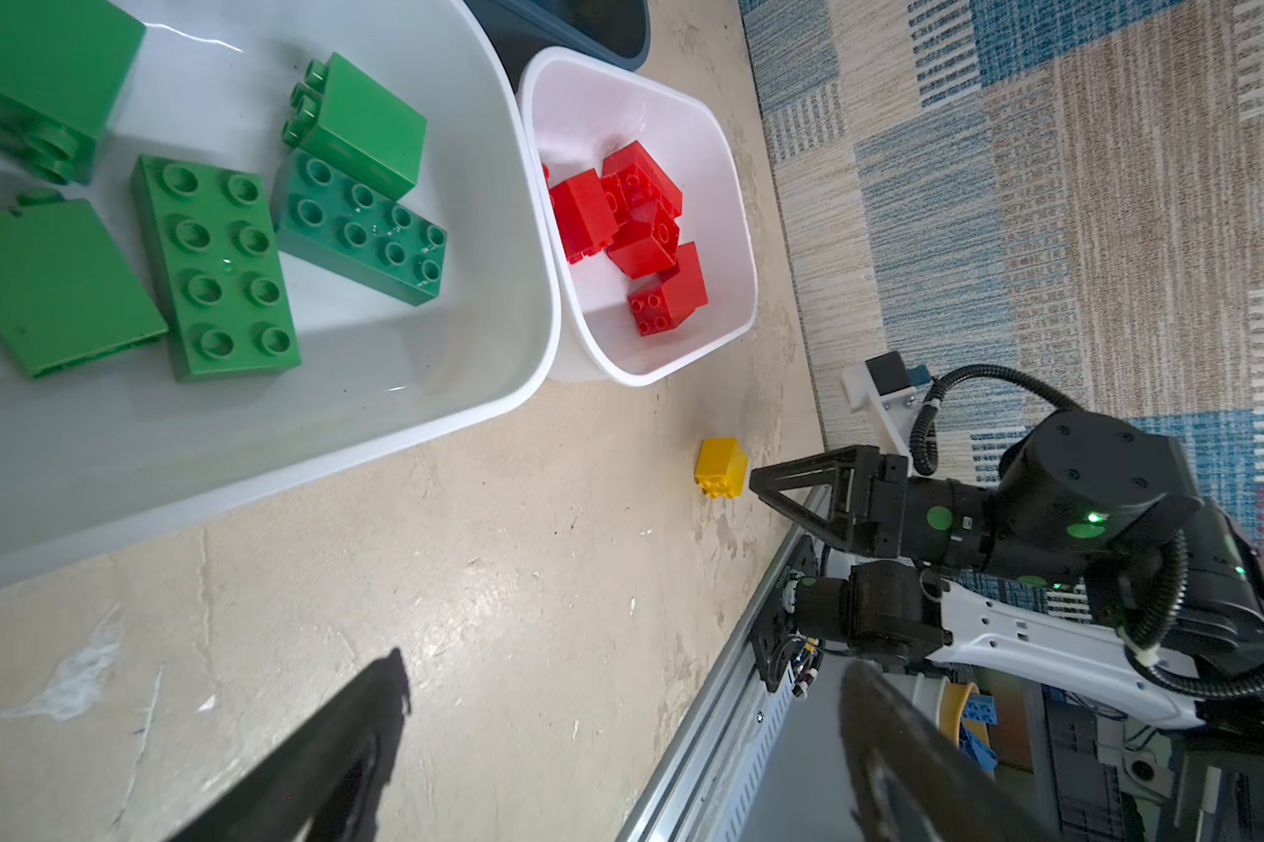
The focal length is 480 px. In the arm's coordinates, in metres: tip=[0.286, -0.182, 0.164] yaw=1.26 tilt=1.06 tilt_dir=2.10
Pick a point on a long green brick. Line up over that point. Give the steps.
Long green brick: pixel (200, 206)
Spot straight below the gripper: (319, 615)
Gap right in the image ≈ -0.062 m
Gap up in the image ≈ 0.126 m
Image right, in the arm's axes = (cos(yaw), sin(yaw)) = (cos(1.26), sin(1.26)) = (0.306, 0.952)
Image up, in the arm's axes = (-sin(yaw), cos(yaw)) = (-0.952, 0.306)
Move = gap right · image right + gap up · image up = -0.062 · (0.306, 0.952) + 0.126 · (-0.952, 0.306) = (-0.139, -0.020) m
Target = tip + move = (0.286, -0.182) + (-0.139, -0.020) = (0.147, -0.202) m
Length of the move = √((-0.139)² + (-0.020)²) = 0.140 m
Lined up to begin with (within 0.02 m)? 0.140 ≥ 0.02, so no
